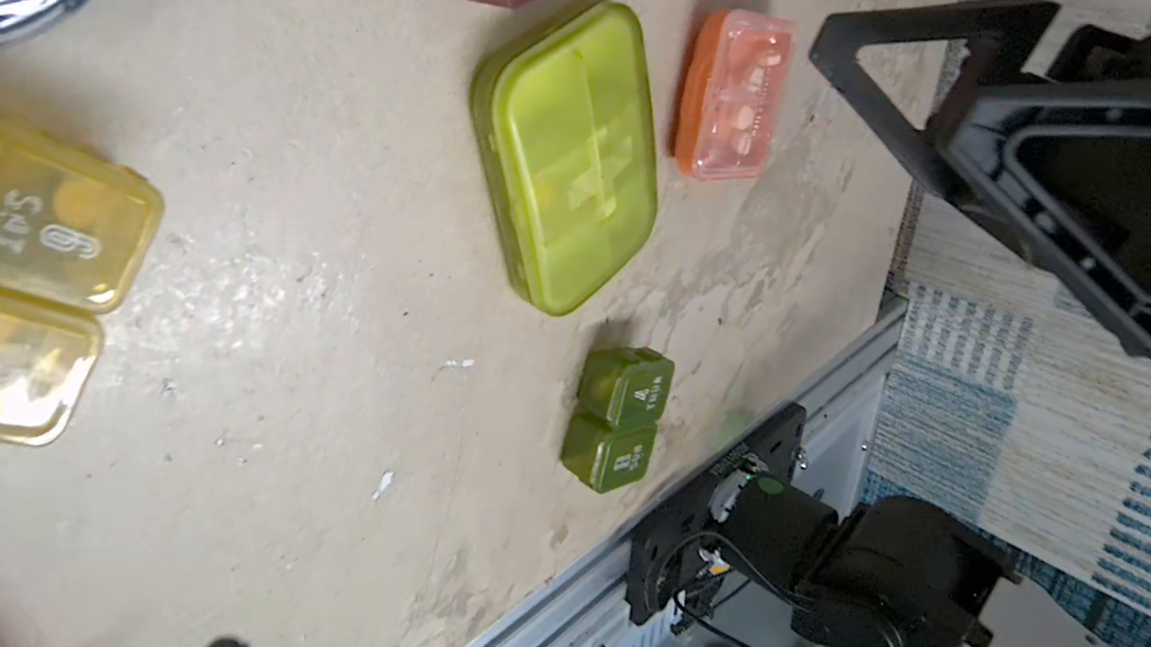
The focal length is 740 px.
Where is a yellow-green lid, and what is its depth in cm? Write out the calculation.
Pixel: (563, 117)
Edge pixels: (547, 31), (604, 283)
Size in pixels = √((604 − 547)² + (283 − 31)²) = 258 px
Real size ≈ 9.2 cm
Distance from the camera = focal length × real size / size in pixels = 740 × 9.2 / 258 = 26.4 cm
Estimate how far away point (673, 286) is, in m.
0.370
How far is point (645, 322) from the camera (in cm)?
36.2
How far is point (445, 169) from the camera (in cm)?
23.9
